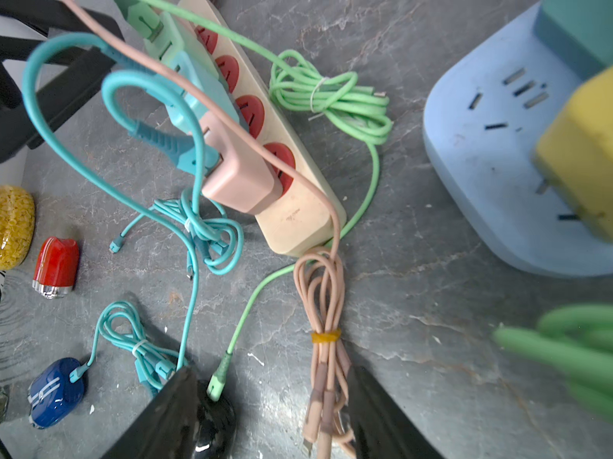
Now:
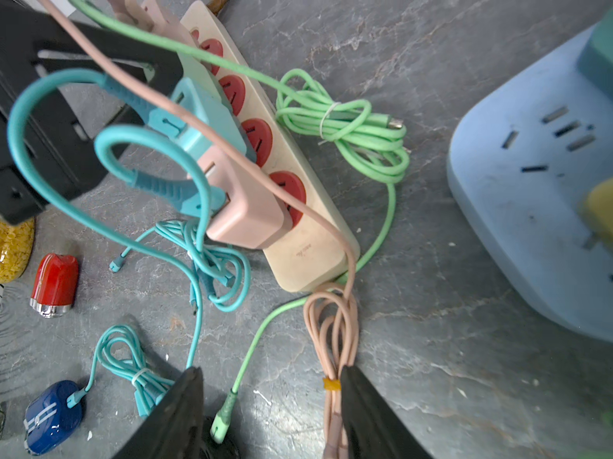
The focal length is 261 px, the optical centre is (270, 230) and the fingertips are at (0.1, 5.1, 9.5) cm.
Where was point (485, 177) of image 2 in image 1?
[455, 136]
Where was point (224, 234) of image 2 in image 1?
[217, 192]
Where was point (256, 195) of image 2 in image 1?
[247, 157]
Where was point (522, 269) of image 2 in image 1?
[485, 216]
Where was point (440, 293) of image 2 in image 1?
[418, 250]
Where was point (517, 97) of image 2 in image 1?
[482, 62]
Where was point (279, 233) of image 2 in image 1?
[270, 198]
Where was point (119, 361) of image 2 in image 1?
[120, 335]
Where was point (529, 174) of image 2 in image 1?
[491, 131]
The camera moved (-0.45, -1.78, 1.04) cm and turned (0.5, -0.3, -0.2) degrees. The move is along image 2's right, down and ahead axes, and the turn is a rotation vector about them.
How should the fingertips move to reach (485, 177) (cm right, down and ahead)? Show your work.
Same point in image 1: (455, 136)
Lens distortion: small
With the camera's turn undone = (455, 136) rotated by (-0.5, 0.3, 0.2) degrees = (457, 139)
Disparity in y = 139 − 177 = -38 px
Pixels from centre = 139 − 230 = -91 px
Depth = (focal length × move down − pixels from centre × move ahead) ÷ disparity = (261 × (-1.78) − (-91) × 1.04) ÷ (-38) = (-464.58 − (-94.64)) ÷ (-38) = -369.94 ÷ (-38) = 9.7 cm
Right of the camera = (x − centre x) × depth ÷ focal length = (485 − 270) × 9.7 ÷ 261 = 8.0 cm
Down from the camera = (y − centre y) × depth ÷ focal length = (177 − 230) × 9.7 ÷ 261 = -2.0 cm
From the fingertips = (right, down, depth) − fingertips = (8.0, -2.0, 9.7) − (0.1, 5.1, 9.5) = (7.9, -7.1, 0.2) cm
If I closed now, would that point be between the fingertips? no
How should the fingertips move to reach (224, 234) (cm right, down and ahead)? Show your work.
Same point in image 1: (217, 192)
Lens distortion: small
With the camera's turn undone = (217, 192) rotated by (-0.5, 0.3, 0.2) degrees = (219, 194)
Disparity in y = 194 − 234 = -40 px
Pixels from centre = 194 − 230 = -36 px
Depth = (focal length × move down − pixels from centre × move ahead) ÷ disparity = (261 × (-1.78) − (-36) × 1.04) ÷ (-40) = (-464.58 − (-37.44)) ÷ (-40) = -427.14 ÷ (-40) = 10.7 cm
Right of the camera = (x − centre x) × depth ÷ focal length = (224 − 270) × 10.7 ÷ 261 = -1.9 cm
Down from the camera = (y − centre y) × depth ÷ focal length = (234 − 230) × 10.7 ÷ 261 = 0.2 cm
From the fingertips = (right, down, depth) − fingertips = (-1.9, 0.2, 10.7) − (0.1, 5.1, 9.5) = (-2.0, -4.9, 1.2) cm
If I closed now, would that point be between the fingertips? no
